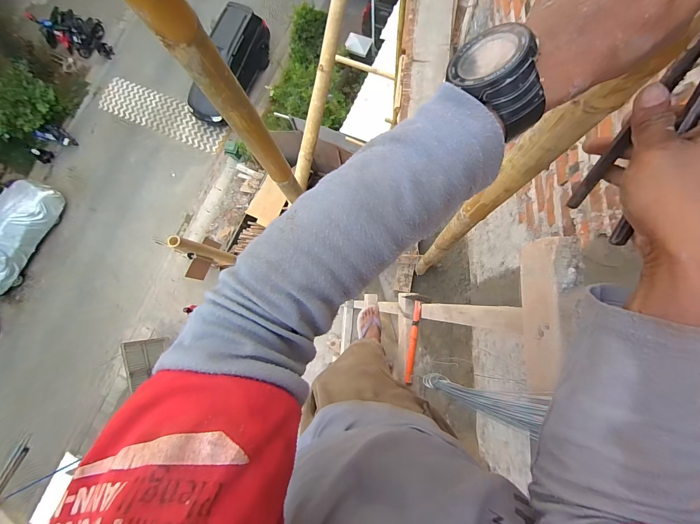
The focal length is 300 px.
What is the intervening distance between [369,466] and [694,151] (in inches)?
13.42

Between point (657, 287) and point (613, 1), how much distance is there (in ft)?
0.573

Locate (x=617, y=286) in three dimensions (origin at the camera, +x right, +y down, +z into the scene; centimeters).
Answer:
(24.1, 2.2, 27.0)

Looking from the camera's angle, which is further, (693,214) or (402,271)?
(402,271)

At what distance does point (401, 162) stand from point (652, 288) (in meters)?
0.197

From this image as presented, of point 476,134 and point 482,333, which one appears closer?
point 476,134

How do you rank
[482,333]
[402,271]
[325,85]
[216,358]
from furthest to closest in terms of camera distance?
[402,271] → [482,333] → [325,85] → [216,358]

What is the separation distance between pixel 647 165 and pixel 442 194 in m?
0.142

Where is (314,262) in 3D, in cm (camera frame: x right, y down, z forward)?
(-2.1, 0.0, 17.7)

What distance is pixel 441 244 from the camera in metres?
1.183

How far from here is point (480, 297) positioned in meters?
2.024

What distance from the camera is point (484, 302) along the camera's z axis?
1.956 m

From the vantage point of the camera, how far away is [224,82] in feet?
1.752

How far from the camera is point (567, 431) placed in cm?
25.7

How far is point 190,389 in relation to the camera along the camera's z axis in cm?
15.0

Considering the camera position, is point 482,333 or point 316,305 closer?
point 316,305

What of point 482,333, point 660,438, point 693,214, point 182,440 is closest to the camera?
point 182,440

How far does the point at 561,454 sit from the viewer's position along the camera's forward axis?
0.258 m

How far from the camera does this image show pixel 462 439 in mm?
1996

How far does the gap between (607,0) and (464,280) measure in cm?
214.5

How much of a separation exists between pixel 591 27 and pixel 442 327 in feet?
7.058

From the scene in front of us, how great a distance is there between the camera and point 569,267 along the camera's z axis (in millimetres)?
398

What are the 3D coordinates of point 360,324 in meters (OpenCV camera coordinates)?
(0.048, 0.274, 1.323)
